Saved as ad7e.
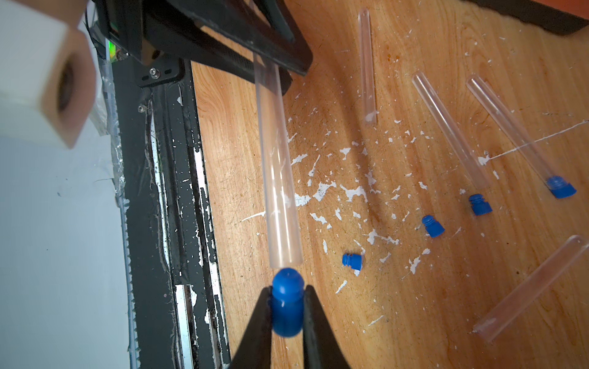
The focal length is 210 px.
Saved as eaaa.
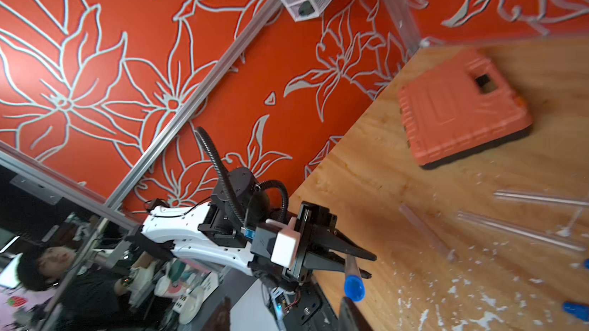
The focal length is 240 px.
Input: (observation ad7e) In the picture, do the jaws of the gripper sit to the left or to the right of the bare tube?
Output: left
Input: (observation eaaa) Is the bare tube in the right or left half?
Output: right
